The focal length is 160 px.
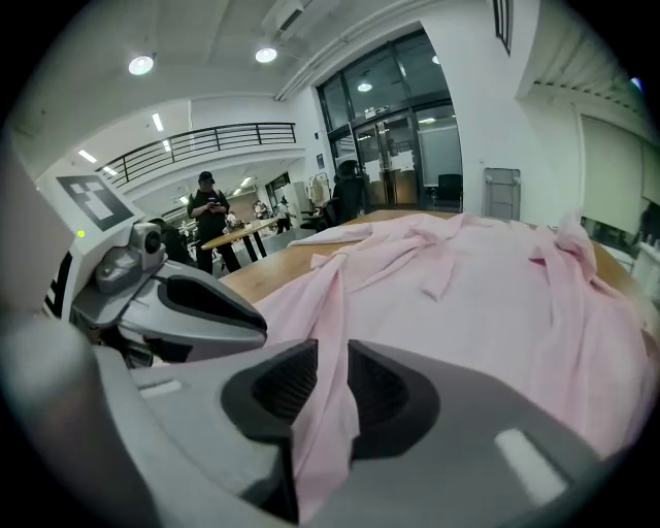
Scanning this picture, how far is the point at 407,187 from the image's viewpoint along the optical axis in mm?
3360

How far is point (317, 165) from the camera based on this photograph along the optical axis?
4616 millimetres

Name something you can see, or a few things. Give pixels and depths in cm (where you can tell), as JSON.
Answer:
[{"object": "robe", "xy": [329, 411]}, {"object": "person", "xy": [209, 212], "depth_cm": 167.1}]

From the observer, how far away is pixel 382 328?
159mm

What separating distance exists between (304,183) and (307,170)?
1.676 feet

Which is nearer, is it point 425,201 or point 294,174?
point 425,201

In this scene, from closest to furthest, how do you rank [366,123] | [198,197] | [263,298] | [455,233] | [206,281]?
[206,281] → [263,298] → [455,233] → [198,197] → [366,123]

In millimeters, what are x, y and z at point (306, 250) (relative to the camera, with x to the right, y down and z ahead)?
(-72, -42, 450)

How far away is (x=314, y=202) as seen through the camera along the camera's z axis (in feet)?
16.635

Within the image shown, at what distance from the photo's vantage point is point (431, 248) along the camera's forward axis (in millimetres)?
274

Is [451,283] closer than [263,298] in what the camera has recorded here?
Yes

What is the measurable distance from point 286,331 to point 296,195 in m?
5.912

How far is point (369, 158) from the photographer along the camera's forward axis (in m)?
3.650

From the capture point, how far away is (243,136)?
11.522 feet

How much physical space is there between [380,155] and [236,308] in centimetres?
455.3

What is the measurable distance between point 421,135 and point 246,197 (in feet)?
21.651

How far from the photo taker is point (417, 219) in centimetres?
44.5

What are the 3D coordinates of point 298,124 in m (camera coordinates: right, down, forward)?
(-1.133, -4.831, 4.213)
